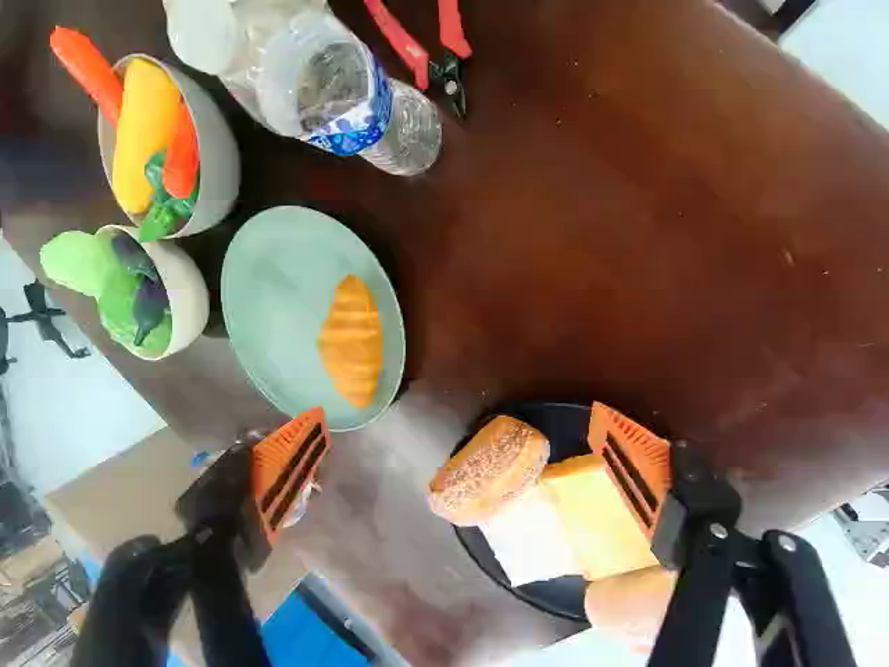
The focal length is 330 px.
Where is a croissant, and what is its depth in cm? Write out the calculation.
Pixel: (350, 339)
Endpoints: (349, 275), (349, 402)
Size in pixels = 402 - 275 = 127 px
Actual size ≈ 13.2 cm
Distance = focal length · actual size / size in pixels = 330 · 13.2 / 127 = 34.3 cm
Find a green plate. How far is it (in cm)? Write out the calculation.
Pixel: (288, 257)
Endpoints: (260, 213), (366, 424)
Size in pixels = √((366 - 260)² + (424 - 213)²) = 236 px
Actual size ≈ 25.4 cm
Distance = focal length · actual size / size in pixels = 330 · 25.4 / 236 = 35.5 cm
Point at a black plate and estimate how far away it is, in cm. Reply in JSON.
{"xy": [563, 423], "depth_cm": 30.3}
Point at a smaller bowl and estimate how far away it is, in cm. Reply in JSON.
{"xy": [217, 149], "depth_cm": 31.1}
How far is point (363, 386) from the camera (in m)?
0.346
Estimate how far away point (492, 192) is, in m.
0.275
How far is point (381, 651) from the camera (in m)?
1.874
